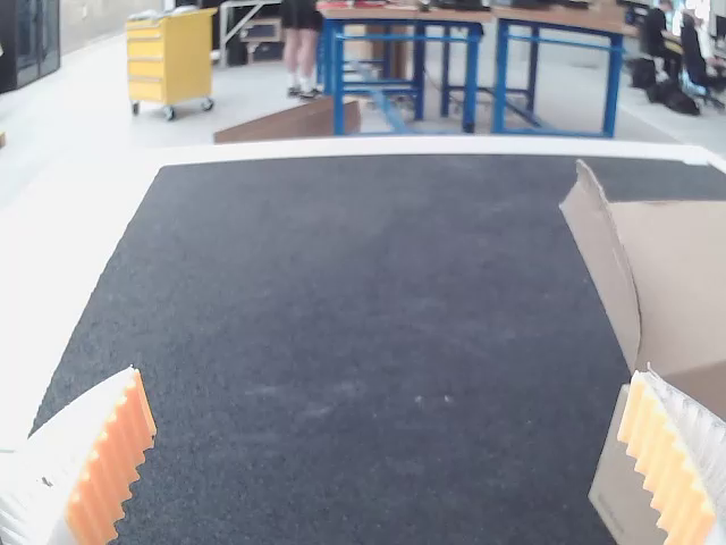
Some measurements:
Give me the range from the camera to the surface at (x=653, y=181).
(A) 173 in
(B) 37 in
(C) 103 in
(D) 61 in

B

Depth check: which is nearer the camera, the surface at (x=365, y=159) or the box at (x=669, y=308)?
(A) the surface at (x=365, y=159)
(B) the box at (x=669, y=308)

B

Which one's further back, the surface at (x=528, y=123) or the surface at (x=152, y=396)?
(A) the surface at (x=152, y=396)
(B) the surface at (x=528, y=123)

B

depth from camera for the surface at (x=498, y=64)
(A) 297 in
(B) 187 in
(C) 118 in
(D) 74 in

C

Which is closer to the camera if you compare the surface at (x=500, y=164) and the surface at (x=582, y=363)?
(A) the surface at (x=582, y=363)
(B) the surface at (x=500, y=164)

A

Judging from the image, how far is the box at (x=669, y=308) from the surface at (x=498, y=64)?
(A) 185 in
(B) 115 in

B

